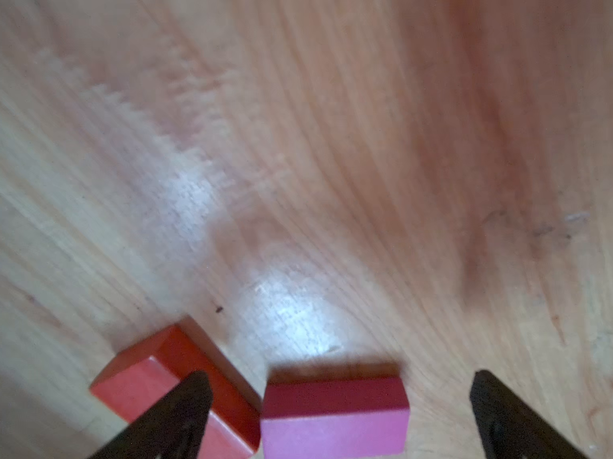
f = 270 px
Along the gripper frame's vertical axis, how far is the small flat magenta wooden block at [335, 418] from where the gripper points, in millimetres?
Answer:
down by 24mm
Estimate the distance between the fingertips and the loose flat red block at [146, 385]. Give it in millimetres.
Answer:
approximately 67mm
